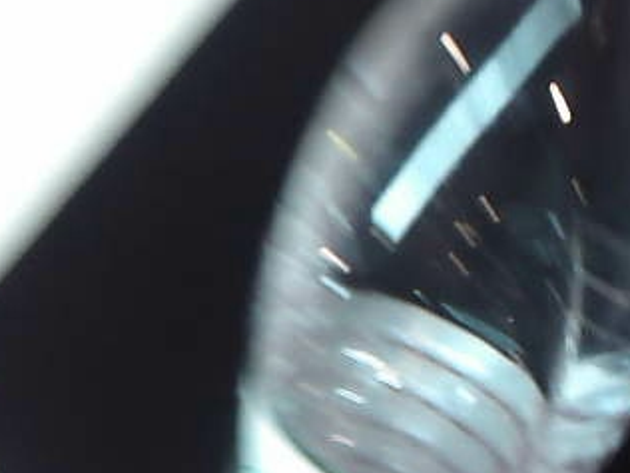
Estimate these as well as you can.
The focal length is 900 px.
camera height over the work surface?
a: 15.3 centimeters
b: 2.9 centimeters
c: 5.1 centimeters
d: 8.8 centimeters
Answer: a
